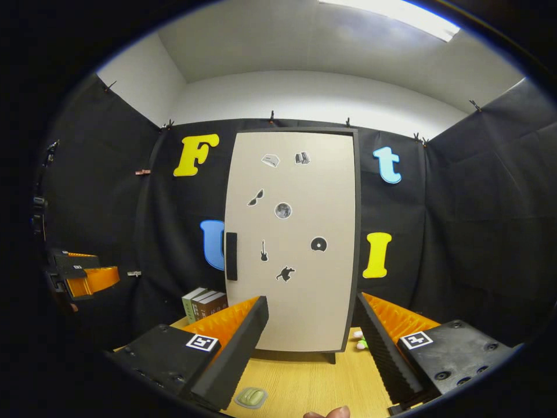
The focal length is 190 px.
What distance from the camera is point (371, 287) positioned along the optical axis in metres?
1.024

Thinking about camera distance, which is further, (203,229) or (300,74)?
(300,74)

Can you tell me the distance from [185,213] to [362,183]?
3.794 ft

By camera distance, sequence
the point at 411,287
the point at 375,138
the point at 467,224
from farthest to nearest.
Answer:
1. the point at 375,138
2. the point at 411,287
3. the point at 467,224

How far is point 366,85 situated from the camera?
1.420 m

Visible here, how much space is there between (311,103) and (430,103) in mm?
1601

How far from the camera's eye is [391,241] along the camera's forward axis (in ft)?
3.329

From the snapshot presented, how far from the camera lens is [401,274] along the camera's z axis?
904mm

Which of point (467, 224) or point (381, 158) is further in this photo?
point (381, 158)

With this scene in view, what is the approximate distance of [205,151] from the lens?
3.758 ft

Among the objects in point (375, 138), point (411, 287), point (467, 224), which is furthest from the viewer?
point (375, 138)

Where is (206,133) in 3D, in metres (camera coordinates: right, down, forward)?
(-0.534, -0.604, 1.164)

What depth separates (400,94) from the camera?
137.6 cm

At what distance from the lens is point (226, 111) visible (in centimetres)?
125.6

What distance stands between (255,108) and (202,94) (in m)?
0.564

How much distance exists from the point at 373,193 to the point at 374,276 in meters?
0.633

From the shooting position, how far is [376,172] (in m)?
1.123

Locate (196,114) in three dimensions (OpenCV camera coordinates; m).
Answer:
(-0.694, -0.854, 1.217)

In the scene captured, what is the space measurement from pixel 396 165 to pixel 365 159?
233mm

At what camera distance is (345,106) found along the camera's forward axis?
54.39 inches

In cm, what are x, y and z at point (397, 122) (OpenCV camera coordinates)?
(111.1, -99.0, 135.0)

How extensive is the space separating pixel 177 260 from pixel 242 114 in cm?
125.9

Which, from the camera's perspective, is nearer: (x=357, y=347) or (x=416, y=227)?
(x=357, y=347)
